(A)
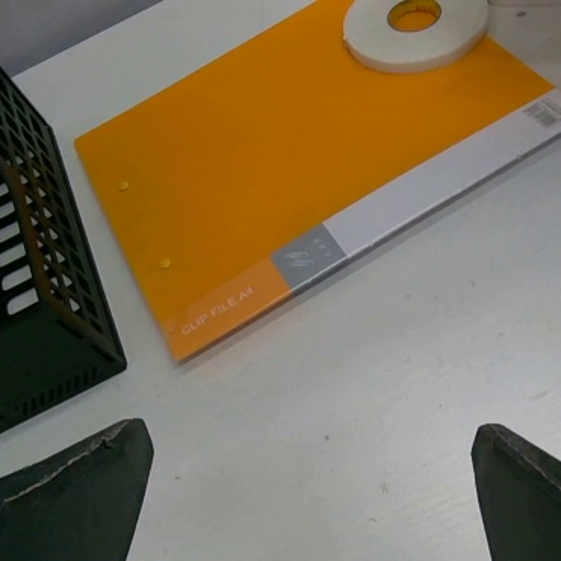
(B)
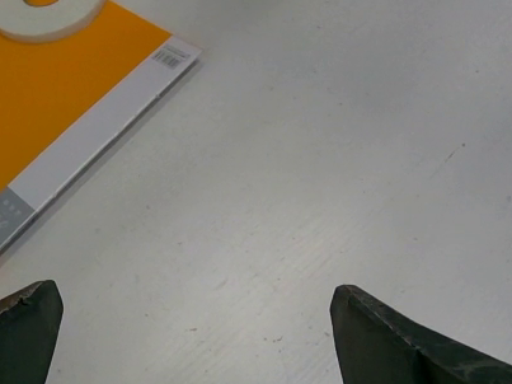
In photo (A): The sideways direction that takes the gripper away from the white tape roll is left.
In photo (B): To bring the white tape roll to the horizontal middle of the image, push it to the right.
